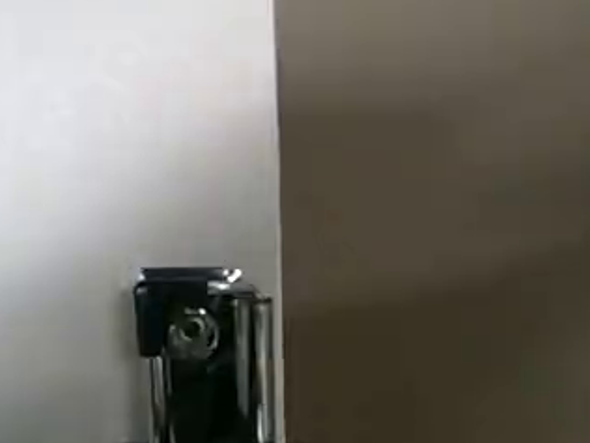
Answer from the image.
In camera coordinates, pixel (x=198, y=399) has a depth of 0.142 m.
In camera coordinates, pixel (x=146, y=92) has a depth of 0.144 m.
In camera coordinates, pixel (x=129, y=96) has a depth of 0.144 m.
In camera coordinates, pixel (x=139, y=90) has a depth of 0.144 m.
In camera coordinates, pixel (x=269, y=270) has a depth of 0.149 m.
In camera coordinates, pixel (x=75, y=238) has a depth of 0.147 m.
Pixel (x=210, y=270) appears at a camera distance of 0.146 m.
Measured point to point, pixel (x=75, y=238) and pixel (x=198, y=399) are 0.041 m apart.
